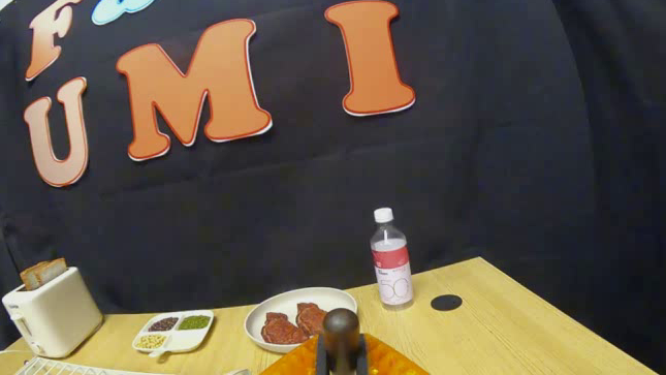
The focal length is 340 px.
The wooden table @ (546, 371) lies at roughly 0.273 m from the camera.
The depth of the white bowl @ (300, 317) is 0.528 m.
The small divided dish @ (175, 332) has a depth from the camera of 0.524 m.
